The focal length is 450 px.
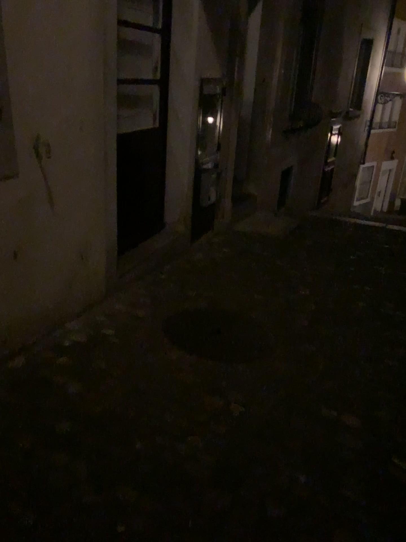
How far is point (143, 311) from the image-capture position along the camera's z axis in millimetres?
2930

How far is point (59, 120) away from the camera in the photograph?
2230mm

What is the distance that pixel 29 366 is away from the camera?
86.1 inches

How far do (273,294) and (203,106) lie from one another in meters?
1.89

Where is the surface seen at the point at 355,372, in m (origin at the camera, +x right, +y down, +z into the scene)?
(0.86, 0.60, 2.50)

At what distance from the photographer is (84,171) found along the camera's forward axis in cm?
253

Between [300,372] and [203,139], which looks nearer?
[300,372]

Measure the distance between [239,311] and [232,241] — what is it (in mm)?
1783

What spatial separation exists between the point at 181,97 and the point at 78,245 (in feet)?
5.76

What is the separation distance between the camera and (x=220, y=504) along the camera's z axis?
1.55 meters

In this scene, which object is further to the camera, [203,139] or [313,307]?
[203,139]

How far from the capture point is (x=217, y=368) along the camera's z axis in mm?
2391

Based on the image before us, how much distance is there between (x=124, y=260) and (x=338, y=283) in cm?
186

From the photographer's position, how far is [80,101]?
2.36 meters

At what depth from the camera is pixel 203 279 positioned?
3.63 meters

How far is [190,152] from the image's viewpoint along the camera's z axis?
384 centimetres

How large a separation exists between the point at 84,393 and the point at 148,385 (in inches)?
11.9

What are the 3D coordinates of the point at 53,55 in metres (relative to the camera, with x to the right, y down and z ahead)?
(-0.70, -0.99, 2.10)

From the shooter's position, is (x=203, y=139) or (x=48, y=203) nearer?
(x=48, y=203)

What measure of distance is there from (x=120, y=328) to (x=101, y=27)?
1679 millimetres

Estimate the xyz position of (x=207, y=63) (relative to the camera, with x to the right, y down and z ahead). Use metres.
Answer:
(0.04, -1.77, 3.93)

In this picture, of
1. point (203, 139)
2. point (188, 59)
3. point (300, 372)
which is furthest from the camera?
point (203, 139)

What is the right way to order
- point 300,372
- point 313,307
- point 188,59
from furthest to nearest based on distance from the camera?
point 188,59
point 313,307
point 300,372
